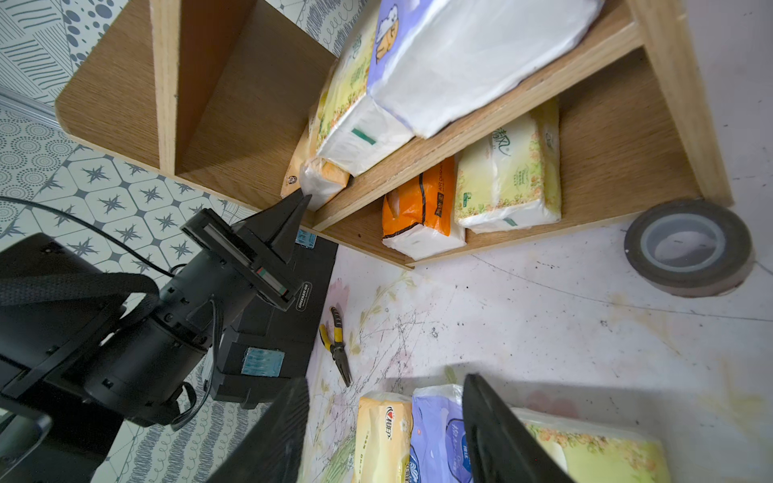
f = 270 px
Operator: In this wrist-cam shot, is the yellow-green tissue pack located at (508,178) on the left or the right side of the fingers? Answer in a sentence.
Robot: Relative to the gripper, the yellow-green tissue pack located at (508,178) is on the right.
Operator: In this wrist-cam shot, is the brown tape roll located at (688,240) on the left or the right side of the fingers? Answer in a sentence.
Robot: Relative to the gripper, the brown tape roll located at (688,240) is on the right.
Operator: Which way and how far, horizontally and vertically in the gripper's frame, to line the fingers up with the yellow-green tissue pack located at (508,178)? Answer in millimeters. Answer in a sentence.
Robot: The in-plane displacement from the gripper axis to the yellow-green tissue pack located at (508,178) amounts to 115 millimeters right and 20 millimeters up.
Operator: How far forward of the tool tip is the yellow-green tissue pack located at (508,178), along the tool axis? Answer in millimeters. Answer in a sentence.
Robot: The remaining forward travel before the fingers are even with the yellow-green tissue pack located at (508,178) is 186 millimeters.
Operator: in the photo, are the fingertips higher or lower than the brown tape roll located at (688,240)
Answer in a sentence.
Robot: In the photo, the fingertips appear lower than the brown tape roll located at (688,240).
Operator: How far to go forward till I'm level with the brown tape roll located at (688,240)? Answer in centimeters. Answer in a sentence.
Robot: The axial distance from the jaws to the brown tape roll located at (688,240) is 10.9 centimeters.
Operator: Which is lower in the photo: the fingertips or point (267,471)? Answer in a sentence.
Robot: In the photo, point (267,471) appears lower than the fingertips.
